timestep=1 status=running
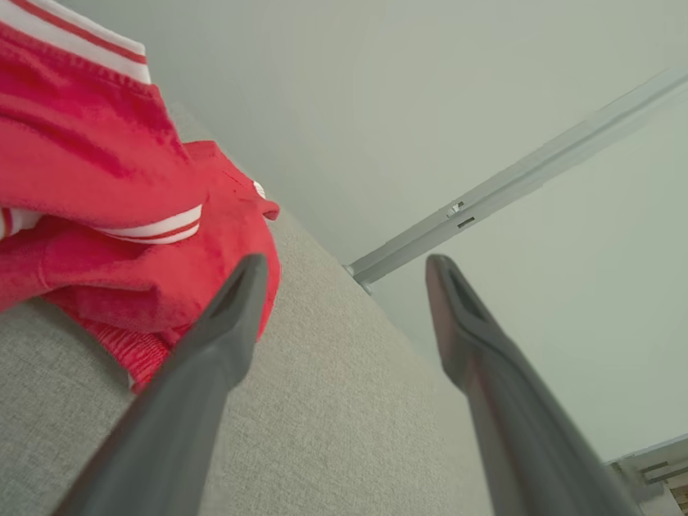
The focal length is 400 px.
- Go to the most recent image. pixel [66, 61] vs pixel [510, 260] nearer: pixel [66, 61]
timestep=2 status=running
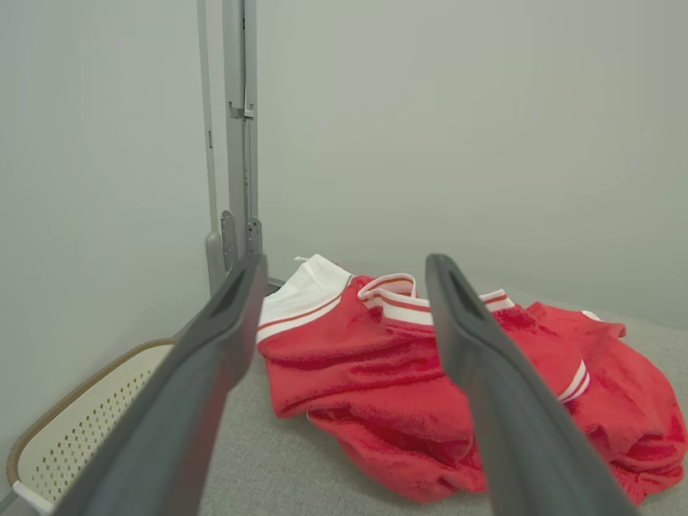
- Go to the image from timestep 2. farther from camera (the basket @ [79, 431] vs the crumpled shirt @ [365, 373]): basket
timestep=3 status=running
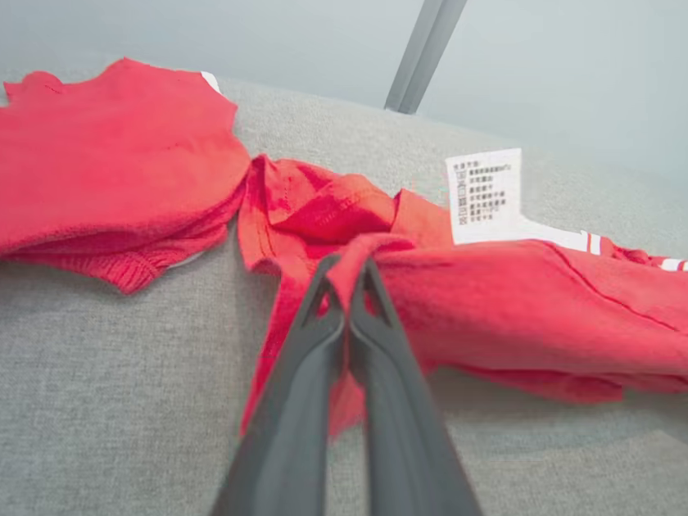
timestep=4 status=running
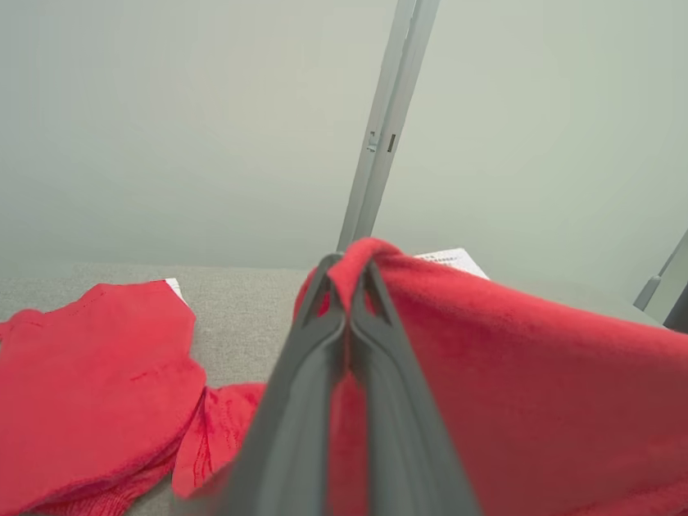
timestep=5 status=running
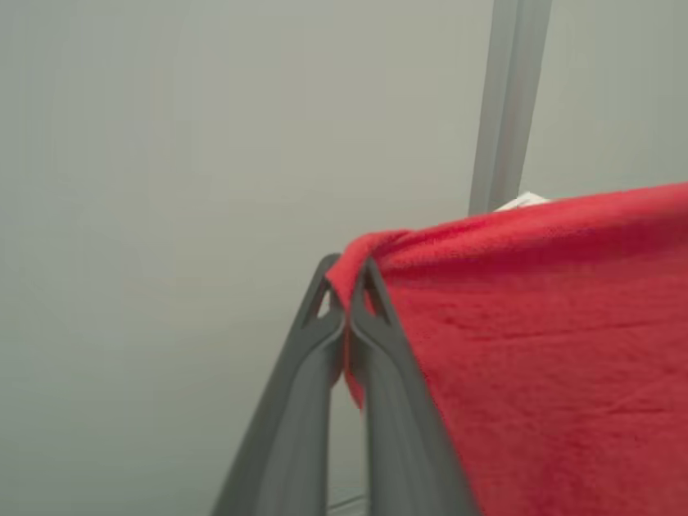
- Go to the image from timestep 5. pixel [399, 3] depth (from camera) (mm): 345
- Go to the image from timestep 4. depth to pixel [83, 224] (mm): 680
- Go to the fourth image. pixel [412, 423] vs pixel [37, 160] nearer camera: pixel [412, 423]
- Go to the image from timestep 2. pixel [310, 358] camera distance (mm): 310
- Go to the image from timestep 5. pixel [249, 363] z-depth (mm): 479
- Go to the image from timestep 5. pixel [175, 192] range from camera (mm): 361
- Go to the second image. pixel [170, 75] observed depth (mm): 638
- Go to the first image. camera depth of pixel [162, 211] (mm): 180
